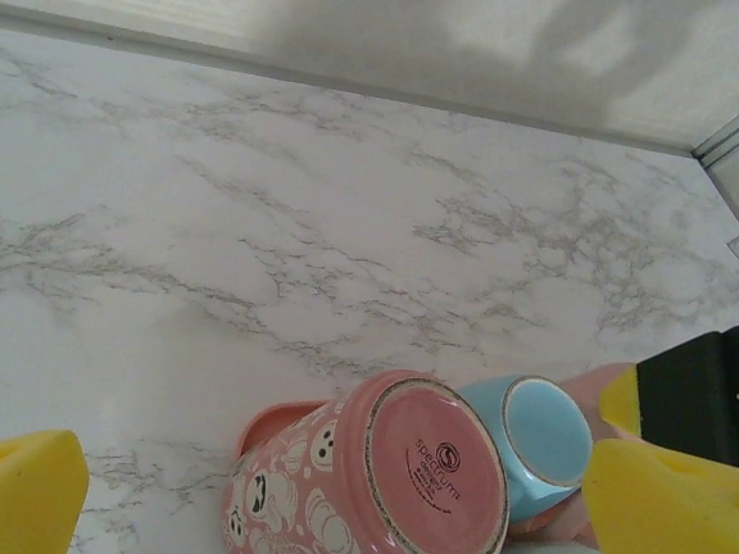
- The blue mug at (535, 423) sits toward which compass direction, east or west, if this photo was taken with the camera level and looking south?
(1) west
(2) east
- (1) west
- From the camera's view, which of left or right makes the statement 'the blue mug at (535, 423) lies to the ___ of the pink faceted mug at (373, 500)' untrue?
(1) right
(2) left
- (2) left
